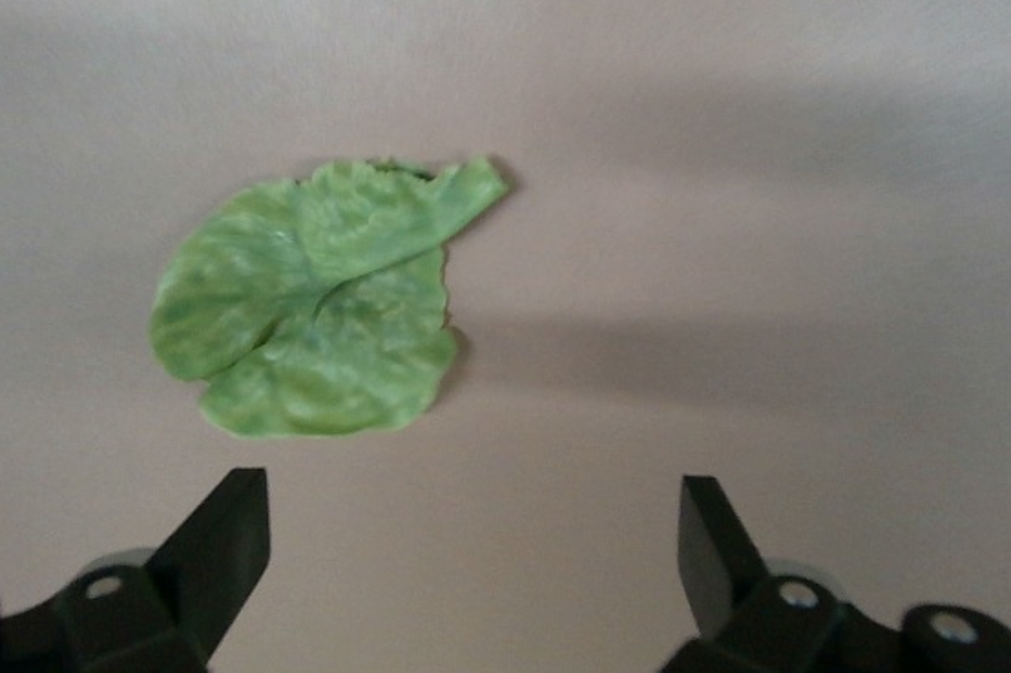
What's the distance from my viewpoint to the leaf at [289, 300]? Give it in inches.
10.3in
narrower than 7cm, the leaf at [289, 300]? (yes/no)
No
